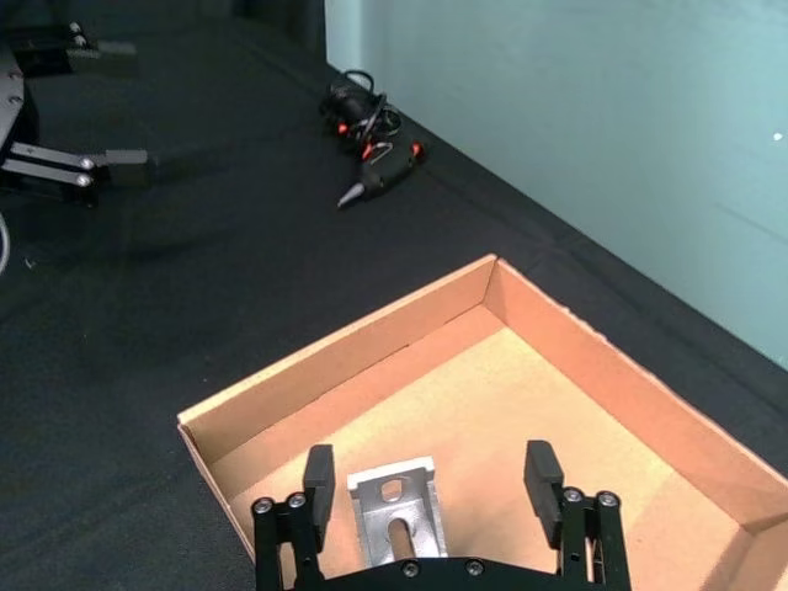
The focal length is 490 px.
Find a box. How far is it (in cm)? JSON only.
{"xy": [474, 366], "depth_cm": 28.9}
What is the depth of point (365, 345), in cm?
26.2
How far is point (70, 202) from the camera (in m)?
0.23
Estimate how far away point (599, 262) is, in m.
0.37
